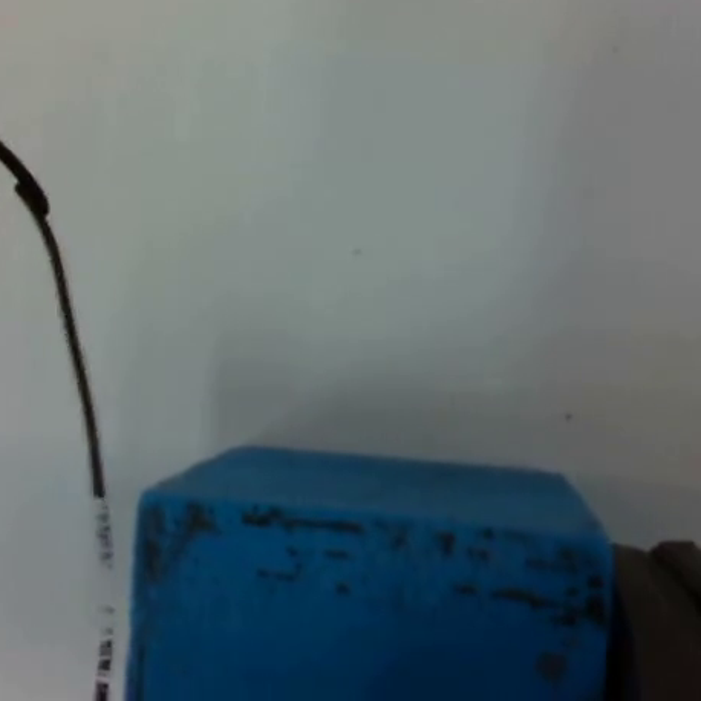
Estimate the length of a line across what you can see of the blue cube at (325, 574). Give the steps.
Real size: about 4.9 cm
Edges: (133, 574), (612, 574)
Size in pixels = 612 - 133 = 479 px
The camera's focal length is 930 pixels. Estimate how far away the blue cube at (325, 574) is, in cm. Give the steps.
Distance from the camera = focal length * real size / size in pixels = 930 * 4.9 / 479 = 9.5 cm
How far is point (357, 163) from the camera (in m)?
0.148
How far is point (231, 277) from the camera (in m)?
0.152
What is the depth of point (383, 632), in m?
0.095
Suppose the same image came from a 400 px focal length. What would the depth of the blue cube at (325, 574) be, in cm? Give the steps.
Distance from the camera = focal length * real size / size in pixels = 400 * 4.9 / 479 = 4.1 cm
